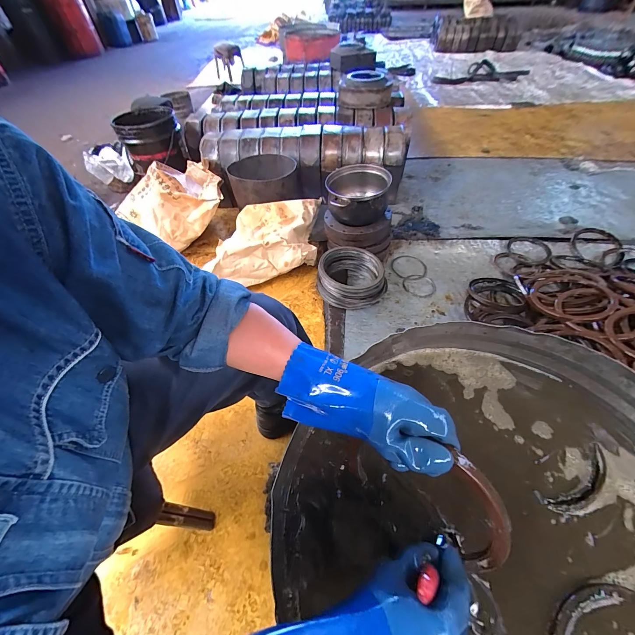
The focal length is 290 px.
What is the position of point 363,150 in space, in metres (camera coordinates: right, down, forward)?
(0.205, -0.747, 1.297)

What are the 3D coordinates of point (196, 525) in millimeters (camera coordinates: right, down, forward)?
(-245, 422, 589)

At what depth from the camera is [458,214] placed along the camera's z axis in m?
1.400

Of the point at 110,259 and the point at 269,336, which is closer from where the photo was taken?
the point at 110,259

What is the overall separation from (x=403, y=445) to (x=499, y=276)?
97.3 centimetres

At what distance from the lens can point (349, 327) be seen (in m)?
0.909

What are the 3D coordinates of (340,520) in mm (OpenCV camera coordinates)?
(31, 277, 396)

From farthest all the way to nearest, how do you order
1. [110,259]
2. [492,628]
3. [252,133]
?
[252,133]
[492,628]
[110,259]

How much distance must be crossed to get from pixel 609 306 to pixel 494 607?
2.767 feet

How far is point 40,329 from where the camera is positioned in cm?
19.8

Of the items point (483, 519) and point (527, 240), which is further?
point (527, 240)

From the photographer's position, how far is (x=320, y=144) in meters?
1.289

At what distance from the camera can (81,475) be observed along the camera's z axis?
216mm

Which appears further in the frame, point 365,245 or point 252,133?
point 252,133

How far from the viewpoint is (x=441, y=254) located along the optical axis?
1.133 meters

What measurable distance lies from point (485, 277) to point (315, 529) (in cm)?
99.3

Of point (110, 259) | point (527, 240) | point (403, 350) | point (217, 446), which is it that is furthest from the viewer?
point (527, 240)

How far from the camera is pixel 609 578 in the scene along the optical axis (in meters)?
0.351

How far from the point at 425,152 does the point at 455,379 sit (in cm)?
198.9

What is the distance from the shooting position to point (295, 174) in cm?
127.9

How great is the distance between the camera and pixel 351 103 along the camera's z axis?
160.4cm

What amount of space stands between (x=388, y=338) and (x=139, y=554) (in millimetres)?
692

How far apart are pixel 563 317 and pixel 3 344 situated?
3.513 ft
